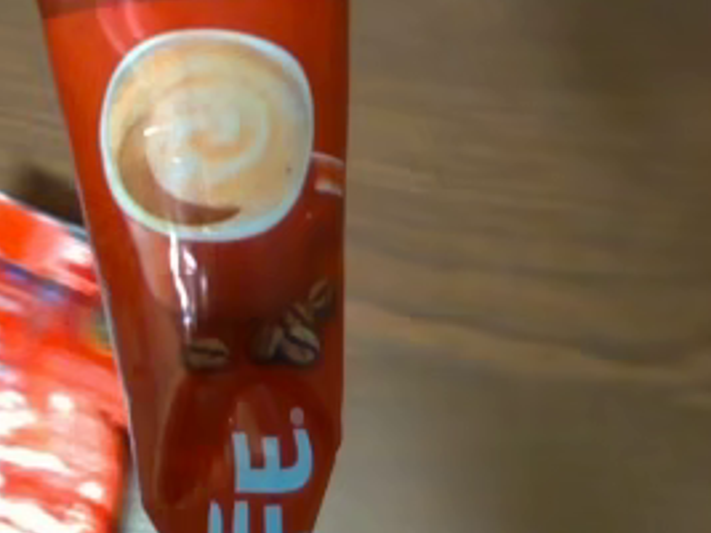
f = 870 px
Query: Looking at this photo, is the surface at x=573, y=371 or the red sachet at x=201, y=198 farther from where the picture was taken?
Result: surface at x=573, y=371
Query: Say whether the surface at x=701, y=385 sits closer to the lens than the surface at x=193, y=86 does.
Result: No
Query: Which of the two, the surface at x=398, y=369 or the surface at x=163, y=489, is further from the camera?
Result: surface at x=398, y=369
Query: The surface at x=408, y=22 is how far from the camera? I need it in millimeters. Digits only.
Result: 415
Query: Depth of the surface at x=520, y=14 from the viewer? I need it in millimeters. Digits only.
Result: 419
